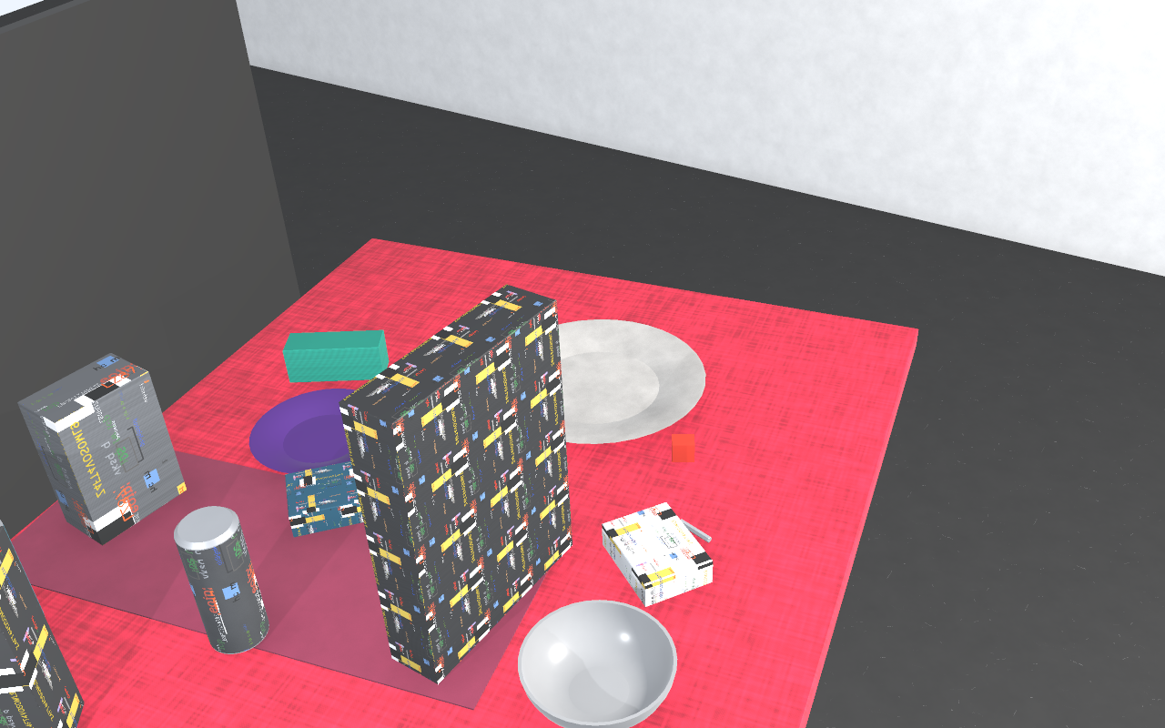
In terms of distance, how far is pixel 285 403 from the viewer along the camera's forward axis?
1.25 m

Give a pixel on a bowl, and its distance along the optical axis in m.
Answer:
[597, 664], 0.931 m

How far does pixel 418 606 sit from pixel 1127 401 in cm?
212.8

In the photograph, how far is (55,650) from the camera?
34.60 inches

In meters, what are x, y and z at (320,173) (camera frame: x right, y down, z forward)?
(-0.911, -0.664, 3.766)

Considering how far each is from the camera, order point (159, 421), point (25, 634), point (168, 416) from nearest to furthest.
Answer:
point (25, 634) < point (159, 421) < point (168, 416)

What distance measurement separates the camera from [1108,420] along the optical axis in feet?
7.98

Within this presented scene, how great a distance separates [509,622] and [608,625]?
0.315ft

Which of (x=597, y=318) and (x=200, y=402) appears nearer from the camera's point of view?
(x=200, y=402)

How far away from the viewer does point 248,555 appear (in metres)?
0.93

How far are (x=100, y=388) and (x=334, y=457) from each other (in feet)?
0.82

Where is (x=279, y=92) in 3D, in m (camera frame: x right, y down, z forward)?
(-1.252, -1.124, 4.474)

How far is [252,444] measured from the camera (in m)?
1.19

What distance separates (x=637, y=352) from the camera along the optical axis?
132.6cm

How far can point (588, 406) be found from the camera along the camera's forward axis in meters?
1.24

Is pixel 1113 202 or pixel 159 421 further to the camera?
pixel 1113 202

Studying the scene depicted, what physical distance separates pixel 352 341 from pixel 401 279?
0.24 metres

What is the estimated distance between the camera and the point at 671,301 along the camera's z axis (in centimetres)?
143.7
